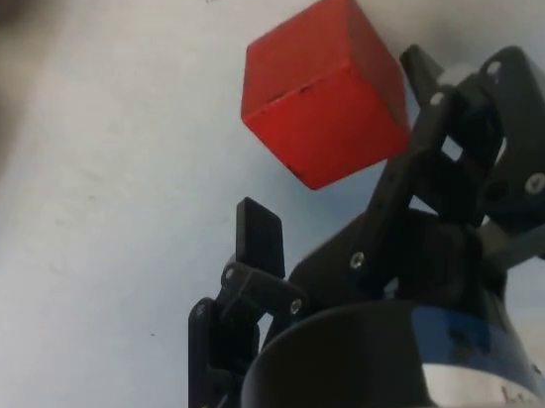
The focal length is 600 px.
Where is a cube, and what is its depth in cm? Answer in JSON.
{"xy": [325, 88], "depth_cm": 20.3}
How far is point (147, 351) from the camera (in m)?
0.475
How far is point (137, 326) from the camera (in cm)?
44.6
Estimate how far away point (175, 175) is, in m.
0.321
